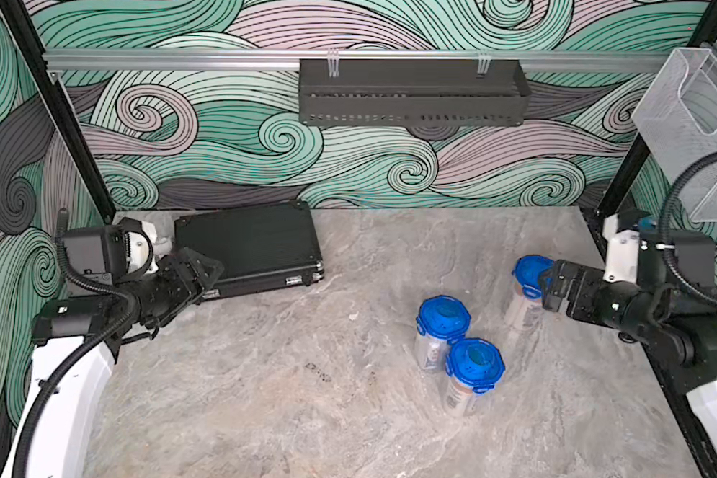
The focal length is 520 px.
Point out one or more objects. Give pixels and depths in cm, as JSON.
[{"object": "black ribbed case", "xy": [267, 246], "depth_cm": 113.4}]
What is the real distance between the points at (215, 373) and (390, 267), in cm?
42.7
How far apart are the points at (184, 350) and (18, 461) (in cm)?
58.0
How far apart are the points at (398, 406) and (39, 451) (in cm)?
61.8
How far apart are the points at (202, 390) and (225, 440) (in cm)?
10.8
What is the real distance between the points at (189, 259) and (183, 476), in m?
0.386
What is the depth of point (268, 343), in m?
1.013
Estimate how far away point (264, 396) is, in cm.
94.3
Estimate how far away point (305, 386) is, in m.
0.958
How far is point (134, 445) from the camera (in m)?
0.885
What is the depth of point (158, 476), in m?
0.845
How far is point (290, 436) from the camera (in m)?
0.892
